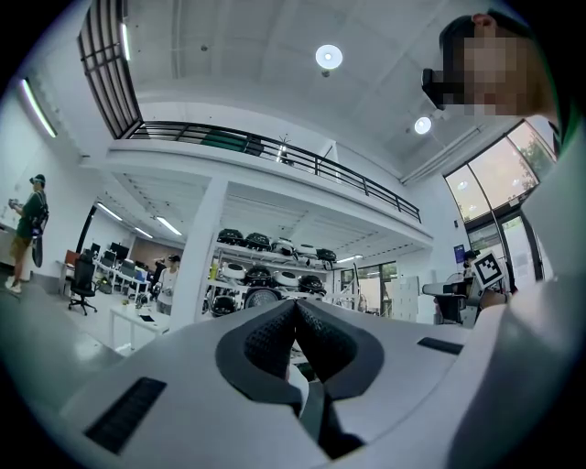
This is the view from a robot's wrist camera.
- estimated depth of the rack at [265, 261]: 2158 mm
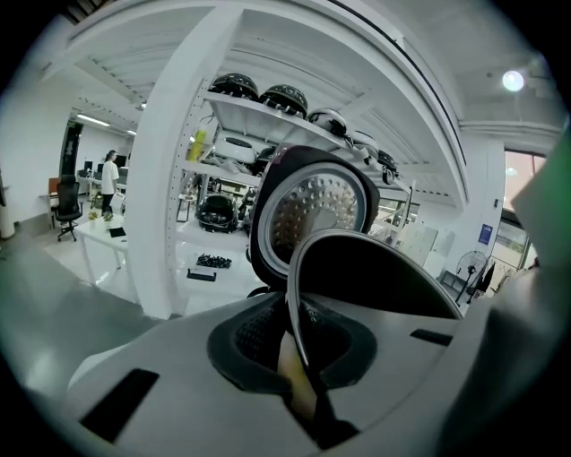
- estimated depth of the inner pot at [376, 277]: 146 mm
